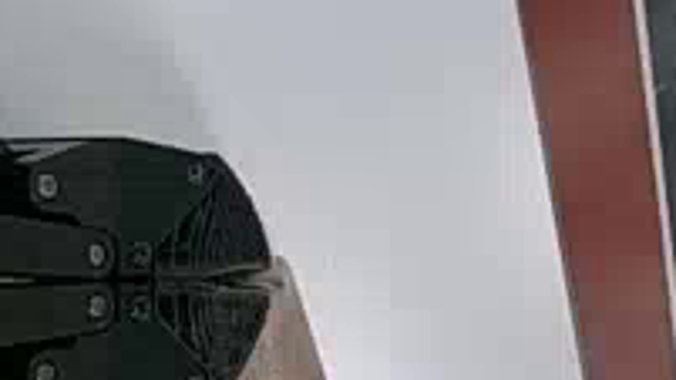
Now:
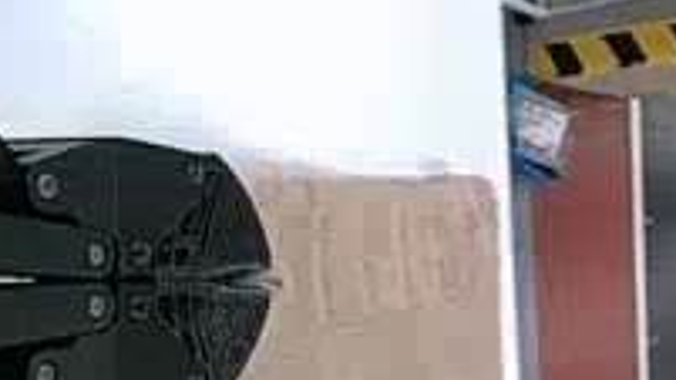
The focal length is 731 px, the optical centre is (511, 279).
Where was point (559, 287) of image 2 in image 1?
[555, 37]
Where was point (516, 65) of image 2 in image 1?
out of view
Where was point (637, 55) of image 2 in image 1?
out of view
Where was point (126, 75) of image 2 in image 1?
out of view
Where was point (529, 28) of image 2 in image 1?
out of view
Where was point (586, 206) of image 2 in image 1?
out of view
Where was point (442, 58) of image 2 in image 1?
out of view
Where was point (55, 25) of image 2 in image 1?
out of view
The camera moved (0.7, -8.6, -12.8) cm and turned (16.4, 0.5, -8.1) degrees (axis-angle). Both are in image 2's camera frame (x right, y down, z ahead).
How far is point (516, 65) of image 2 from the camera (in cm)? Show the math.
Match in image 1: out of view, so can't triangulate
Depth by eye ≈ 208.4 cm
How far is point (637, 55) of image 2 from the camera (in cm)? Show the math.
Match in image 1: out of view, so can't triangulate
Depth by eye ≈ 198.4 cm
